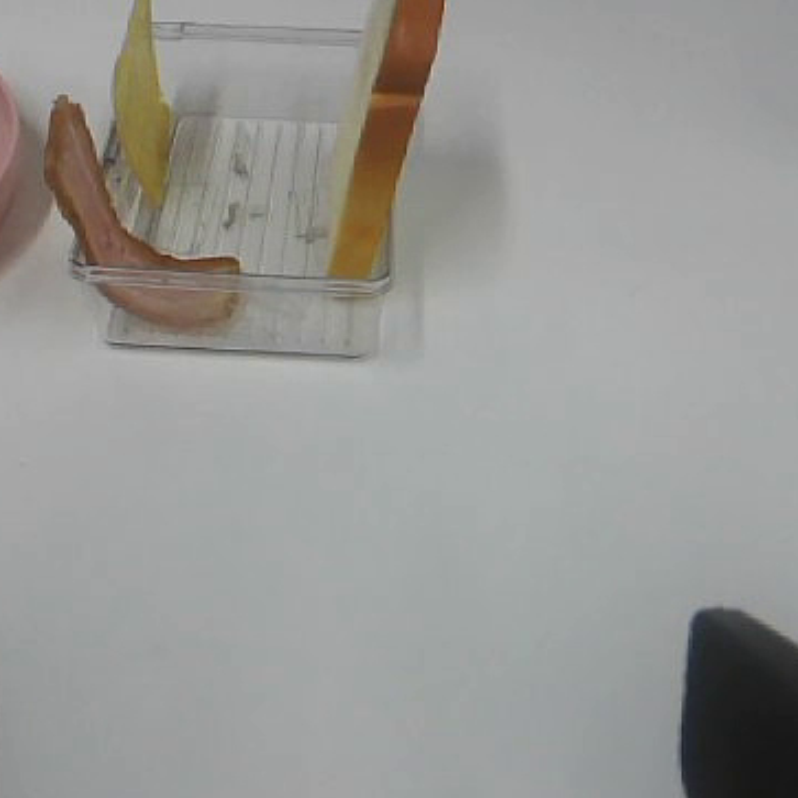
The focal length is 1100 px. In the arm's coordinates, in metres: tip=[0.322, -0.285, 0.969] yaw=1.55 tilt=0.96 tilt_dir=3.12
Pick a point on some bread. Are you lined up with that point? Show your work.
Bread: at (409, 5)
Where the gripper would land if lowered straight down: below the image
Gap right in the image ≈ 0.042 m
Gap up in the image ≈ 0.328 m
Image right, in the arm's axes = (cos(yaw), sin(yaw)) = (cos(1.55), sin(1.55)) = (0.021, 1.000)
Image up, in the arm's axes = (-sin(yaw), cos(yaw)) = (-1.000, 0.021)
Move = gap right * image right + gap up * image up = 0.042 * (0.021, 1.000) + 0.328 * (-1.000, 0.021) = (-0.327, 0.049) m
Target = tip + move = (0.322, -0.285) + (-0.327, 0.049) = (-0.005, -0.236) m
Length of the move = sqrt((-0.327)^2 + 0.049^2) = 0.331 m
Lined up (within 0.02 m)? 0.331 >= 0.02, so no
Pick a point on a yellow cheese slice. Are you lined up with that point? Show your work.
Yellow cheese slice: at (139, 108)
Where the gripper would land if lowered straight down: below the image
Gap right in the image ≈ -0.075 m
Gap up in the image ≈ 0.374 m
Image right, in the arm's axes = (cos(yaw), sin(yaw)) = (cos(1.55), sin(1.55)) = (0.021, 1.000)
Image up, in the arm's axes = (-sin(yaw), cos(yaw)) = (-1.000, 0.021)
Move = gap right * image right + gap up * image up = -0.075 * (0.021, 1.000) + 0.374 * (-1.000, 0.021) = (-0.376, -0.067) m
Target = tip + move = (0.322, -0.285) + (-0.376, -0.067) = (-0.054, -0.352) m
Length of the move = sqrt((-0.376)^2 + (-0.067)^2) = 0.382 m
Lined up (within 0.02 m)? 0.382 >= 0.02, so no
